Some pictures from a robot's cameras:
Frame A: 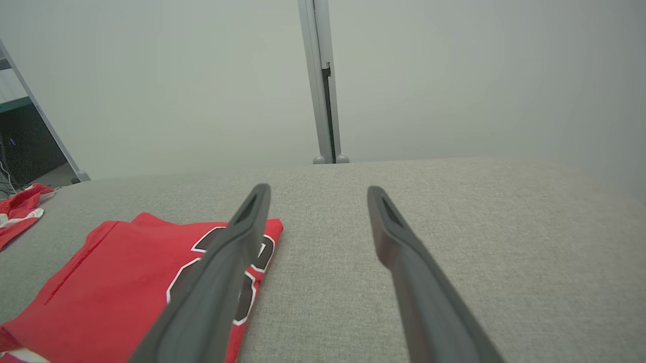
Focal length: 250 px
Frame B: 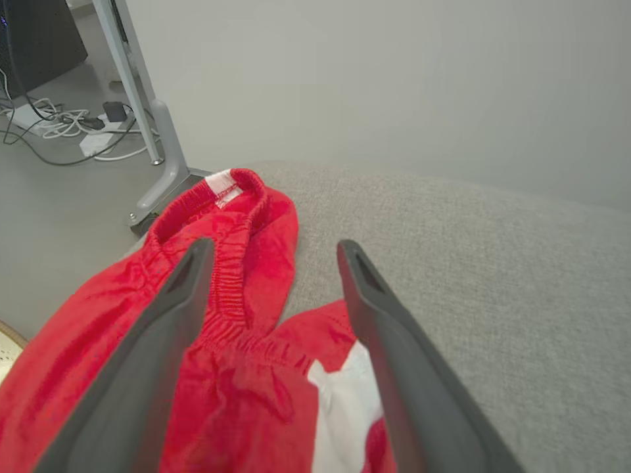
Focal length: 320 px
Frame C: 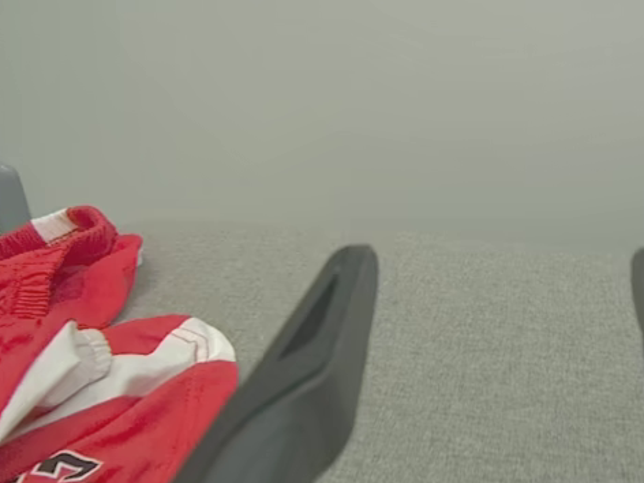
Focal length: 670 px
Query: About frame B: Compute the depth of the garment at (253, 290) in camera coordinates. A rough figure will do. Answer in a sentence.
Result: The camera is 17 centimeters from the garment at (253, 290).
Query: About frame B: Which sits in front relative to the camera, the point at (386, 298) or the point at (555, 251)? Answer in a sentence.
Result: The point at (386, 298) is closer.
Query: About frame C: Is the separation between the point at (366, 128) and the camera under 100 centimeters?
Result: yes
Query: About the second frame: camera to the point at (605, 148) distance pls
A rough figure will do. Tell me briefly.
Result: 45 centimeters, roughly.
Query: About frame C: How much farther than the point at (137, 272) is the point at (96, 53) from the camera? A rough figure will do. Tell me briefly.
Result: Around 38 centimeters deeper.
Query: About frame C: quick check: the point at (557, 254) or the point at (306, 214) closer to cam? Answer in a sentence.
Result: The point at (557, 254) is closer.
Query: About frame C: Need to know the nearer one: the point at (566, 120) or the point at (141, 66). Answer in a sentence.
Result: The point at (566, 120) sits closer.
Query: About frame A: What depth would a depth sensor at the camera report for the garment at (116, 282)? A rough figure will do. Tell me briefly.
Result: Roughly 21 centimeters from the viewpoint.
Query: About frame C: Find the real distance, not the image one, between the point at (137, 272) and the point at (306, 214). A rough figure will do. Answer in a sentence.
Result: I get 39 centimeters.
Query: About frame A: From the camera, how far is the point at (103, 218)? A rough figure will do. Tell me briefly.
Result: Somewhere near 37 centimeters.
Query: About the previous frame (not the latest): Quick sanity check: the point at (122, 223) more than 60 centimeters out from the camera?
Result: yes
